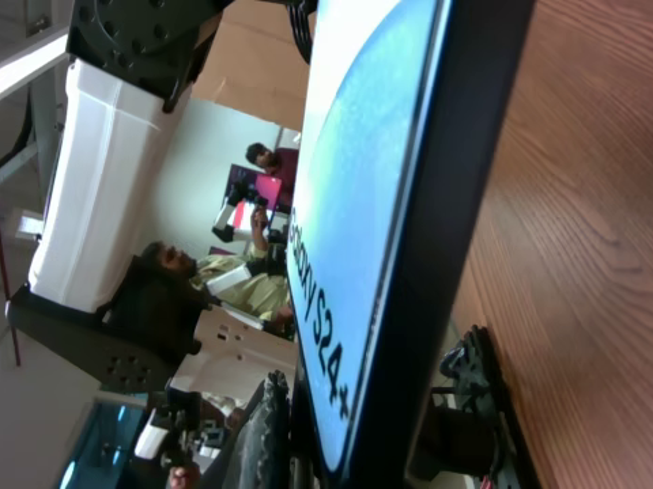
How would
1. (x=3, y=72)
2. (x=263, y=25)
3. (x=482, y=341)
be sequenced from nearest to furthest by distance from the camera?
(x=482, y=341), (x=263, y=25), (x=3, y=72)

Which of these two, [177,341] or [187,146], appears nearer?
[177,341]

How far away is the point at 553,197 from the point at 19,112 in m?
4.668

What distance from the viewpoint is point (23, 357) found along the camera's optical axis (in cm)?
458.6

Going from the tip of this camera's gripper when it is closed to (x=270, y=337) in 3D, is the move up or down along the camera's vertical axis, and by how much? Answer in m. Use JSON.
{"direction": "down", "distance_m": 0.050}

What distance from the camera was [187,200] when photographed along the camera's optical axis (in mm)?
4969

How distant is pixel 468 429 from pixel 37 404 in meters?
5.334

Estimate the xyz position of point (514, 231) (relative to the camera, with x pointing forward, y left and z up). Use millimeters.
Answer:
(586, -247, 17)

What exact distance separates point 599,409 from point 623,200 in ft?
0.652

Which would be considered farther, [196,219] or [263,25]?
[196,219]

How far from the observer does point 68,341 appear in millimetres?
320

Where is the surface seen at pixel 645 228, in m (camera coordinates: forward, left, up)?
(0.399, -0.286, 0.014)

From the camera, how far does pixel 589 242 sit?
45.8 cm

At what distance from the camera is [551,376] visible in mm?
453

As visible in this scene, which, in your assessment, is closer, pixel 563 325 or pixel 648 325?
pixel 648 325

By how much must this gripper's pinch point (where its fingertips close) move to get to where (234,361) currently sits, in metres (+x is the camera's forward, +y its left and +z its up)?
(0.274, 0.075, -0.064)

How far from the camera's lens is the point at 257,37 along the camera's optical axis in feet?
2.962

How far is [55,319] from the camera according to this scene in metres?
0.307

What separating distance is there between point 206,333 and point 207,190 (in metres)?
4.773

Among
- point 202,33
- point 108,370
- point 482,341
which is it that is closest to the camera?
point 202,33

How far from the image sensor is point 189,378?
1.182 feet

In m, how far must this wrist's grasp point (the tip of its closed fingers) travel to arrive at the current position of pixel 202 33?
0.198

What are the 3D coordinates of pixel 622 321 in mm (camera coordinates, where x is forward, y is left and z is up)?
(394, -261, -68)

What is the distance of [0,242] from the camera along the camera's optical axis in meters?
4.201

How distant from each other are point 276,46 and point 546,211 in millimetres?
636

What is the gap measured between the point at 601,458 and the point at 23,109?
4.840m

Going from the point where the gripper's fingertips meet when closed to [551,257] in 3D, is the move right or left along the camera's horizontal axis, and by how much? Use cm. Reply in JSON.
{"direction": "right", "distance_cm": 25.7}
